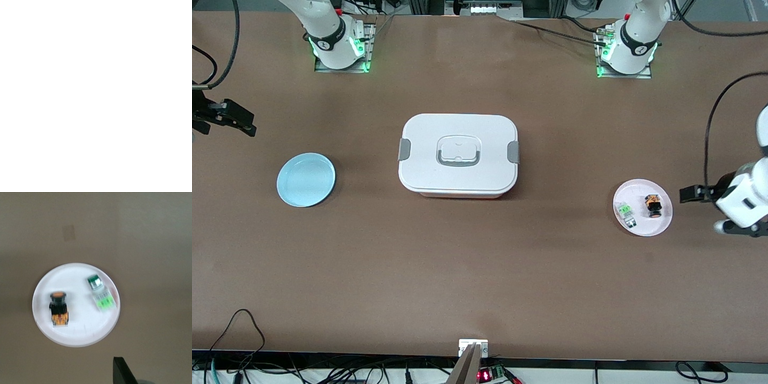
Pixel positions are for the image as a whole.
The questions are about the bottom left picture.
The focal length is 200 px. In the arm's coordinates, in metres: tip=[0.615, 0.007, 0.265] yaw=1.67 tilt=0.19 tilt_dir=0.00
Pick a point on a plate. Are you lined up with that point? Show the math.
Plate: pixel (76, 335)
Going straight down, the gripper lands at: (65, 283)
Offset right in the image ≈ 0.024 m
Offset up in the image ≈ -0.121 m
Image right, in the arm's axes = (cos(yaw), sin(yaw)) = (cos(1.67), sin(1.67)) = (-0.099, 0.995)
Image up, in the arm's axes = (-sin(yaw), cos(yaw)) = (-0.995, -0.099)
Move = offset right · image right + offset up · image up = 0.024 · (-0.099, 0.995) + (-0.121) · (-0.995, -0.099) = (0.118, 0.036) m
New position = tip + move = (0.615, 0.007) + (0.118, 0.036) = (0.733, 0.043) m
Distance to move = √(0.118² + 0.036²) = 0.123 m
Lined up (within 0.02 m)? 0.123 ≥ 0.02, so no
